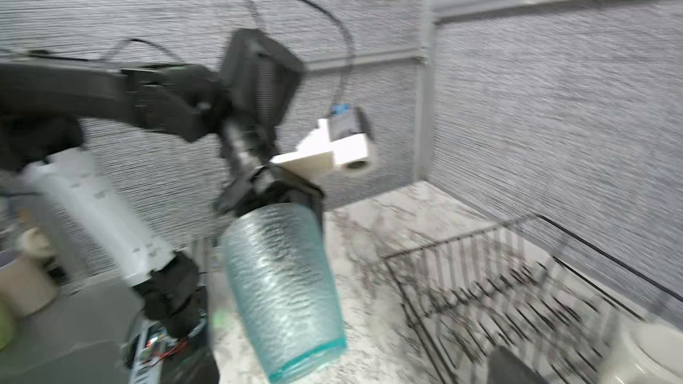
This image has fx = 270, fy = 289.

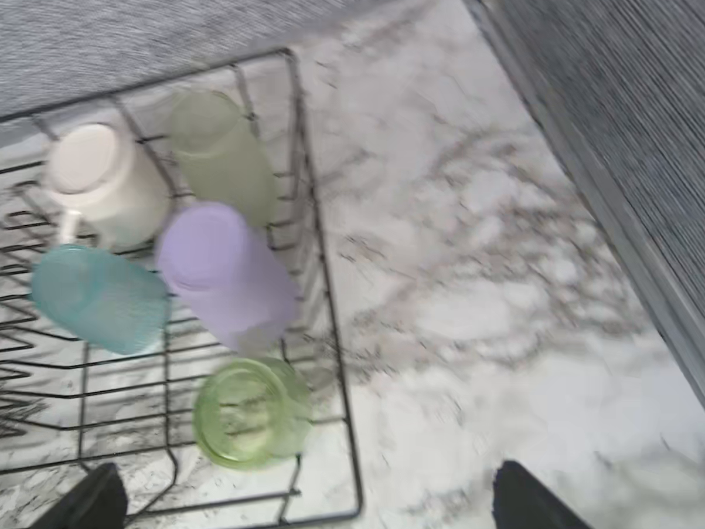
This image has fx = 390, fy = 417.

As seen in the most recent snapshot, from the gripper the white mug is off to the left.
